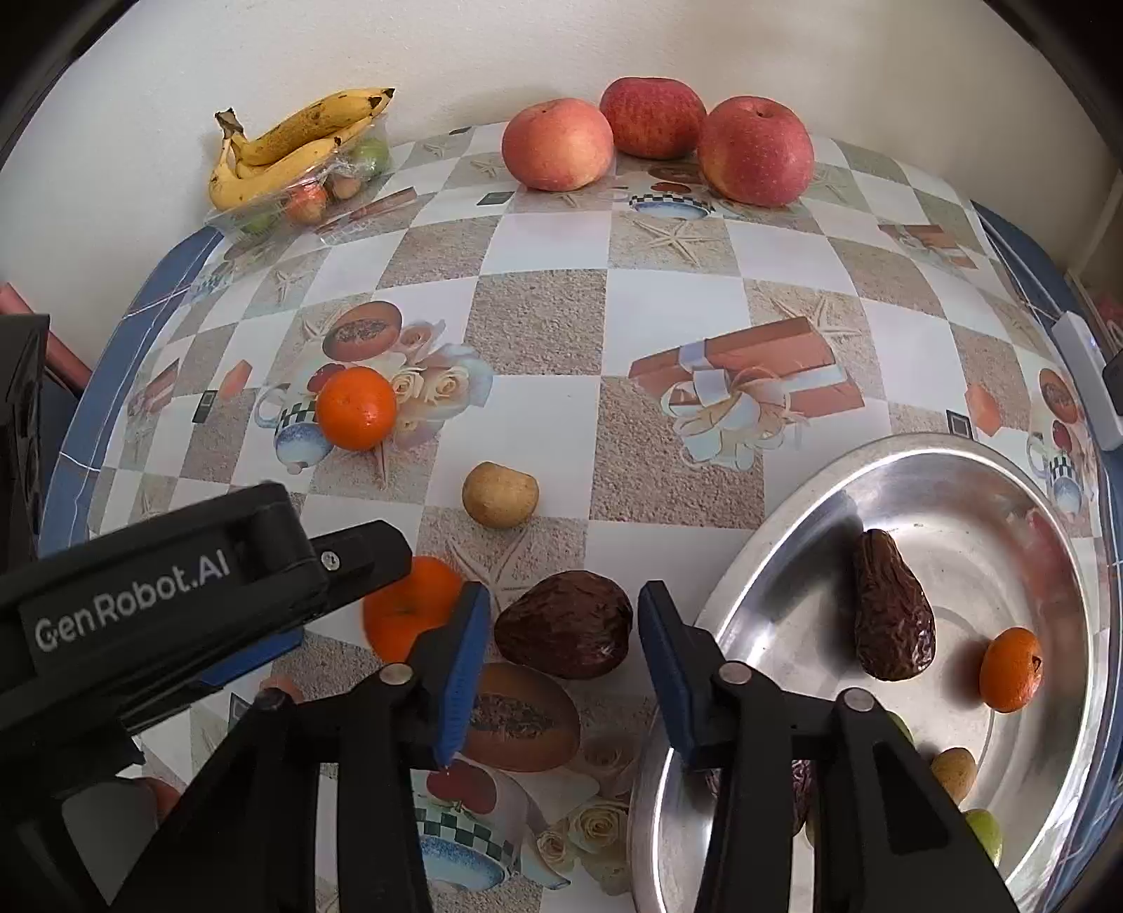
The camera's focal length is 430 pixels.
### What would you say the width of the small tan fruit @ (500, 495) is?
2.7 cm

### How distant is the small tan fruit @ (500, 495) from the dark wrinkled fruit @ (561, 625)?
5.0 cm

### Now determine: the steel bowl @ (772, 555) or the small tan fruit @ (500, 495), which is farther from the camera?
the small tan fruit

